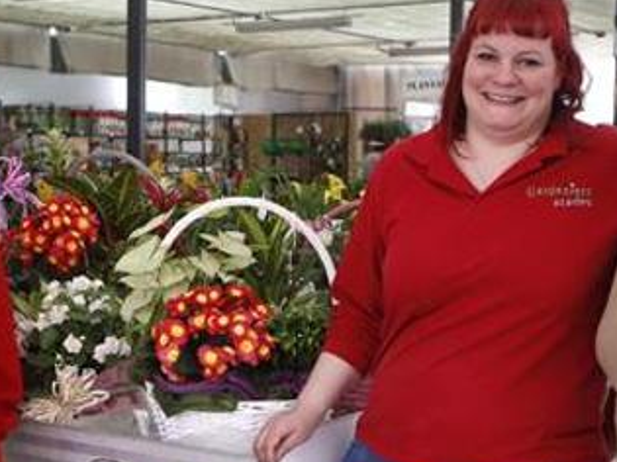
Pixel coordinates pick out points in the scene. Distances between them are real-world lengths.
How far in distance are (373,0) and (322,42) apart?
4167 millimetres

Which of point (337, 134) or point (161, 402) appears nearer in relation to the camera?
point (161, 402)

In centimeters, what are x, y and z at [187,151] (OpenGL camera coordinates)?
(-189, 123, -1932)

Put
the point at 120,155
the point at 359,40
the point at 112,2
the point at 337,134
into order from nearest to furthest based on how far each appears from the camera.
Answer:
1. the point at 120,155
2. the point at 112,2
3. the point at 359,40
4. the point at 337,134

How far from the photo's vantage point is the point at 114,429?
2.20 metres

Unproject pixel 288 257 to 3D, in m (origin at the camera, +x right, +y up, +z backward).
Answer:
(-0.04, -0.05, -2.50)

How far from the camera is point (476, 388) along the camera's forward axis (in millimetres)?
1629

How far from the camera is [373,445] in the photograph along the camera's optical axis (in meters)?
1.74

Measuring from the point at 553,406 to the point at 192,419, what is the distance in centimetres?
68

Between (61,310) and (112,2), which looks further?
(112,2)

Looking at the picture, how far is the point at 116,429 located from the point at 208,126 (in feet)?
59.1

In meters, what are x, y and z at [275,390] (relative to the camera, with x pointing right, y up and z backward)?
(-0.06, -0.28, -2.18)

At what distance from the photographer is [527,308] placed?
5.32 feet

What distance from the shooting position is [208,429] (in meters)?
2.08

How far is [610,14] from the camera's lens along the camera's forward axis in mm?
15693

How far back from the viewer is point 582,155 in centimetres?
170

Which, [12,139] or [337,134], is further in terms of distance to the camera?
[337,134]

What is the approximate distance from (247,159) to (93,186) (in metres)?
17.1

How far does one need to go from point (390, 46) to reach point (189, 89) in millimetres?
4684

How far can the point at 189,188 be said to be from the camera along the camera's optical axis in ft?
10.5

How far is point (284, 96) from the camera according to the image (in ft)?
73.2

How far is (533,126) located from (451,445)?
0.44 meters

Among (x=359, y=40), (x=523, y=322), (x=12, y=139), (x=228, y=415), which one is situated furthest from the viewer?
(x=359, y=40)
